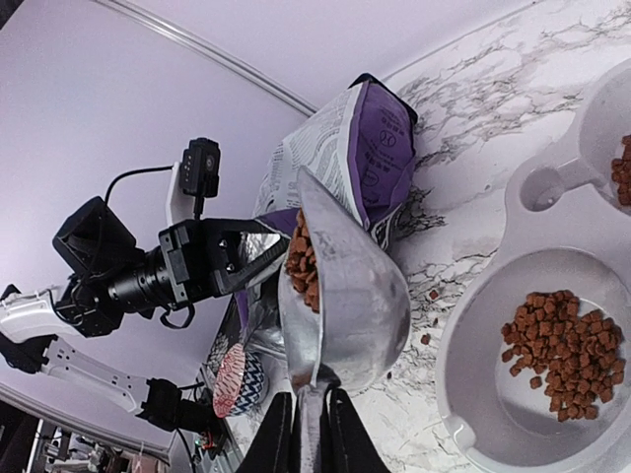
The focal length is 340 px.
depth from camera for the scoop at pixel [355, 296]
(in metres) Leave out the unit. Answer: 0.088
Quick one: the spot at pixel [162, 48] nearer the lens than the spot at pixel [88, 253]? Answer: No.
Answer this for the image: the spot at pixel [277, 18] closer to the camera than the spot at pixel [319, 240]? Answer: No.
